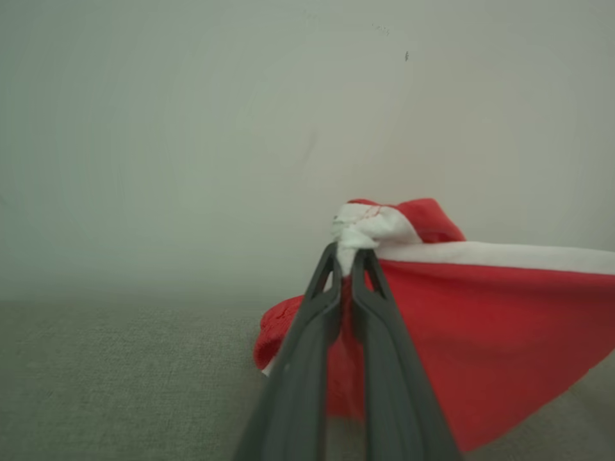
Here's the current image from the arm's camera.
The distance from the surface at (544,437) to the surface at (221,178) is 346 millimetres.
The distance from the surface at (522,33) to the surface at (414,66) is 126 millimetres.
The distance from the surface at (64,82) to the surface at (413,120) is 322 millimetres.
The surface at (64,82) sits 266 millimetres from the camera.
